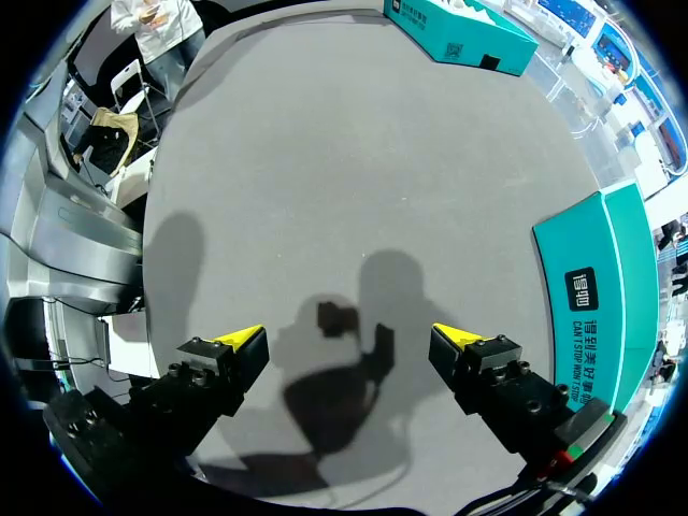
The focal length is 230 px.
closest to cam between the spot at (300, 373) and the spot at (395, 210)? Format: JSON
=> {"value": "spot at (300, 373)"}
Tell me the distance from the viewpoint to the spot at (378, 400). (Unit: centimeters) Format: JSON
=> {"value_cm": 22.0}
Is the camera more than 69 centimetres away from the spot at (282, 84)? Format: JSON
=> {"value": false}
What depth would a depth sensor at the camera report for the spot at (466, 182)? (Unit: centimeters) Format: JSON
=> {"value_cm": 28.0}
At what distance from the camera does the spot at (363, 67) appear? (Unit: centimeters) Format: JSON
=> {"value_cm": 34.2}
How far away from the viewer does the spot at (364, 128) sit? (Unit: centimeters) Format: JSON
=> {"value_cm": 30.2}
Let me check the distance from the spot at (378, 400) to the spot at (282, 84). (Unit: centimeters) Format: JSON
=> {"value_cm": 52.2}
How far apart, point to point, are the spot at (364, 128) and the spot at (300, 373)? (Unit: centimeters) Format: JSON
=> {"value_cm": 33.7}
